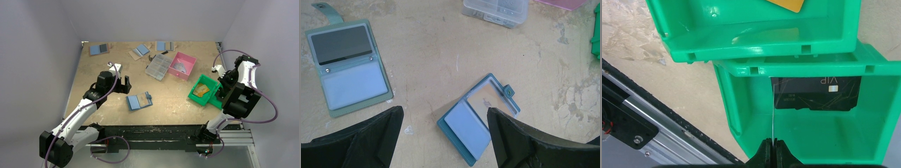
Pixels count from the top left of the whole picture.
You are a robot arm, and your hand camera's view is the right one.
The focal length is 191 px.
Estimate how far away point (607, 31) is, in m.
0.23
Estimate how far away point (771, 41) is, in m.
0.14
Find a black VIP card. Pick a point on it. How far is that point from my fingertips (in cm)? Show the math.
Where the fingertips would meet: pixel (773, 143), depth ≈ 14.6 cm
Black VIP card: pixel (815, 94), depth ≈ 24.4 cm
Ahead = object depth - fingertip depth = 24.4 - 14.6 = 9.8 cm
Right of the fingertips ≈ 5.2 cm
Down from the fingertips ≈ -3.9 cm
Straight-line distance = √(ahead² + right² + down²) = √(9.8² + 5.2² + (-3.9)²) = 11.8 cm
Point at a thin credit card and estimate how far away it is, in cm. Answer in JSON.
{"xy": [773, 112], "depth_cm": 26.7}
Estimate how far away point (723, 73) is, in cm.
20.2
